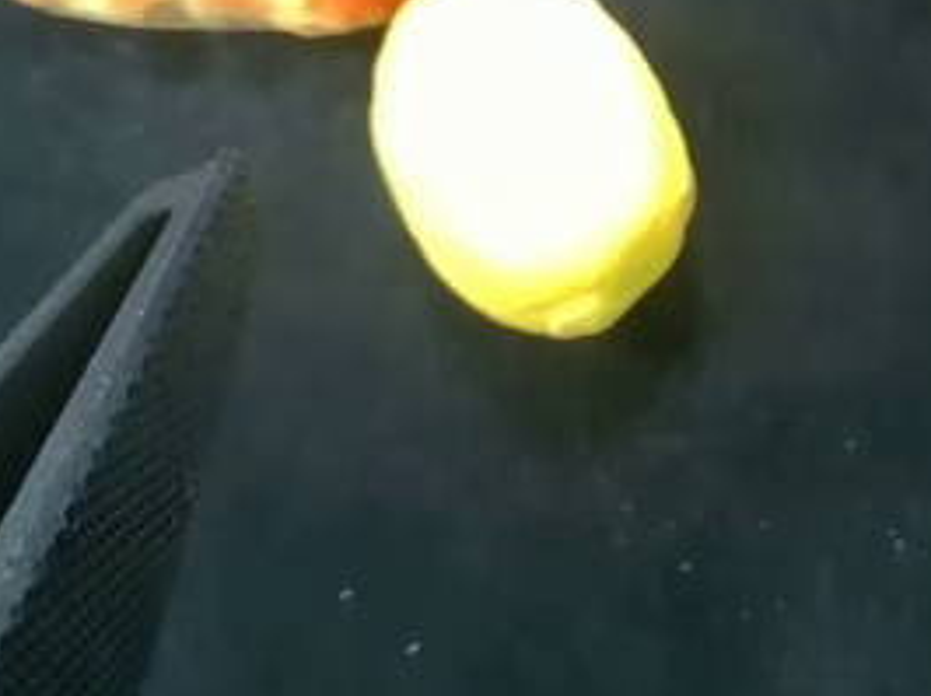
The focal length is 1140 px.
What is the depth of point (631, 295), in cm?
23.6
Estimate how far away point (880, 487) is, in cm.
25.2
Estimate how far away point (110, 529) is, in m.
0.09
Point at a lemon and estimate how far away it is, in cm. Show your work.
Pixel: (526, 124)
Edge pixels: (402, 215), (659, 87)
Span in pixels = sqrt((659 - 402)**2 + (215 - 87)**2) = 287 px
Actual span ~ 5.8 cm
Distance from the camera = focal length * actual span / span in pixels = 1140 * 5.8 / 287 = 23.0 cm
